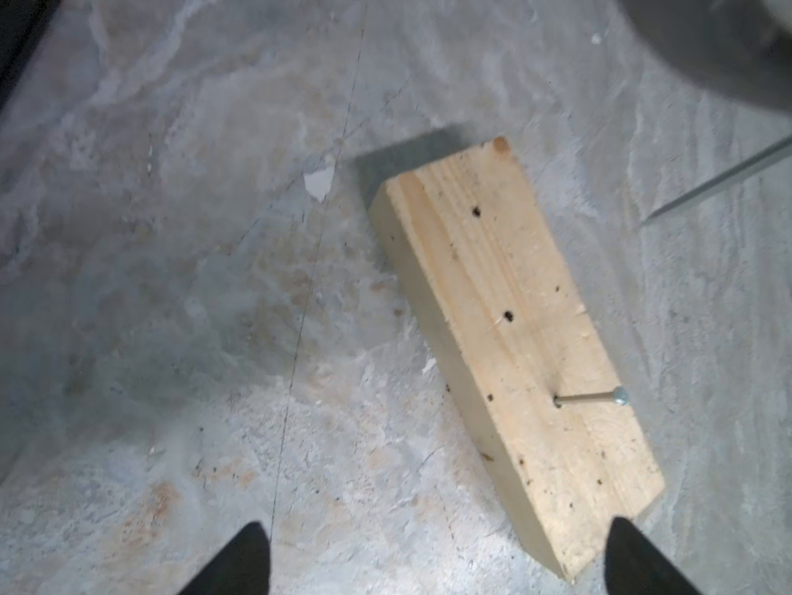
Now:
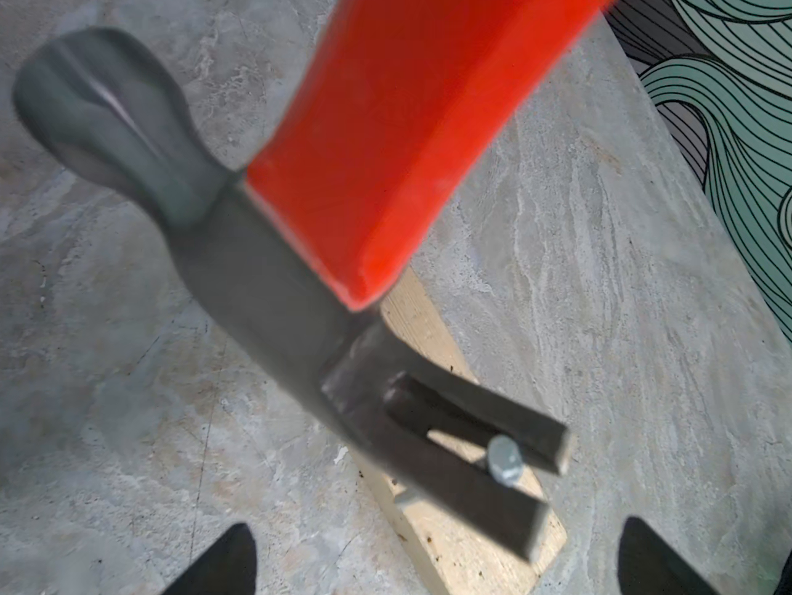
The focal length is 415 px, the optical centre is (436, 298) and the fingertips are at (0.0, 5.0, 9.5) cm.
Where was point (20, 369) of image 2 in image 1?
[130, 235]
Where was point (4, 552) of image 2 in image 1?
[119, 406]
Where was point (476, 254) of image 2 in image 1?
[585, 173]
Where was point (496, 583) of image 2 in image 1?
[587, 518]
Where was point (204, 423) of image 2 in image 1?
[298, 314]
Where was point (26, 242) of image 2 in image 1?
[135, 106]
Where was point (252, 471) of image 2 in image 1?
[343, 368]
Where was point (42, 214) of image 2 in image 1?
[149, 79]
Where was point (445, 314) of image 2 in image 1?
[550, 233]
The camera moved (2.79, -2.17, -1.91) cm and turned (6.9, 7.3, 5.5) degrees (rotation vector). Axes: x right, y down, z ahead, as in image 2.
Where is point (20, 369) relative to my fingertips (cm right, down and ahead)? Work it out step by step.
In image 1: (130, 235)
Lens distortion: small, but non-square pixels can throw off triangulation
Estimated depth: about 19.6 cm
Right of the camera: about -19.7 cm
Down from the camera: about 3.1 cm
From the fingertips = (right, down, depth) - fingertips = (-19.7, 3.1, 19.6) - (0.0, 5.0, 9.5) = (-19.7, -1.9, 10.1) cm
Between the fingers? no
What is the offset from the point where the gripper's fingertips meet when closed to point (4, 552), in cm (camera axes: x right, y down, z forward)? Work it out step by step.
In image 1: (119, 406)
Lens distortion: small, but non-square pixels can throw off triangulation
Estimated depth: about 17.5 cm
Right of the camera: about -18.3 cm
Down from the camera: about 10.0 cm
From the fingertips = (right, down, depth) - fingertips = (-18.3, 10.0, 17.5) - (0.0, 5.0, 9.5) = (-18.3, 5.0, 8.0) cm
Between the fingers? no
